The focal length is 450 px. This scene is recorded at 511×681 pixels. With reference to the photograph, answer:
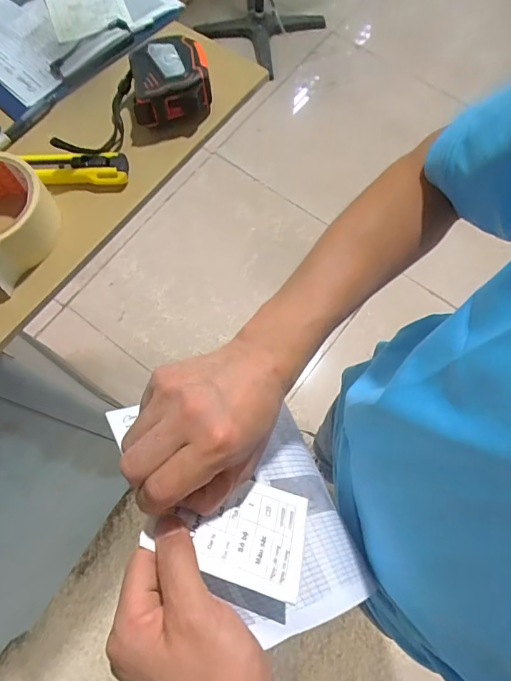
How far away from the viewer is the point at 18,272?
0.39 m

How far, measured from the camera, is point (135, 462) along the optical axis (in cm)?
26.5

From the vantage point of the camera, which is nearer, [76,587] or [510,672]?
[510,672]

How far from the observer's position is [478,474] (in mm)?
263

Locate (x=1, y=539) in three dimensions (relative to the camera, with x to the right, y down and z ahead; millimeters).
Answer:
(-669, 523, 1192)

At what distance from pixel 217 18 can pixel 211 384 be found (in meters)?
1.87

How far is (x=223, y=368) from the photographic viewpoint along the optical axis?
0.30 meters

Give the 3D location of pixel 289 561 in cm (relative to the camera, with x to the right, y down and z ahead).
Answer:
(2.3, 14.9, 30.6)

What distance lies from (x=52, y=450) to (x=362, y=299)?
610mm

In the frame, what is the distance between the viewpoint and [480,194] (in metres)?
0.32

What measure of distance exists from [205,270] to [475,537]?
136.8 centimetres

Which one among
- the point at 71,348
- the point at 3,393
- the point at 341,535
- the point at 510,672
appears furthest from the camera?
the point at 71,348

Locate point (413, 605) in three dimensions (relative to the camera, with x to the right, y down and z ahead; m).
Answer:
(0.120, 0.202, 0.344)

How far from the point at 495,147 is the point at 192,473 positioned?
283mm

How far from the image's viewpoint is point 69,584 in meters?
1.24

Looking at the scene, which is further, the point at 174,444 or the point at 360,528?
the point at 360,528

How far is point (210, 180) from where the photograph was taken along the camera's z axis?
66.05 inches

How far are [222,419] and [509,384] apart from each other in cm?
16.2

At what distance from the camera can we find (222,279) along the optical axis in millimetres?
1545

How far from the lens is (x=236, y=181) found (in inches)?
65.26

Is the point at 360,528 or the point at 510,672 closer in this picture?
the point at 510,672

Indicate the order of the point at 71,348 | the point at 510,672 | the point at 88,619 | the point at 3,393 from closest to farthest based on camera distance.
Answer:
the point at 510,672, the point at 3,393, the point at 88,619, the point at 71,348

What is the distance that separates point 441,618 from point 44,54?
617 millimetres
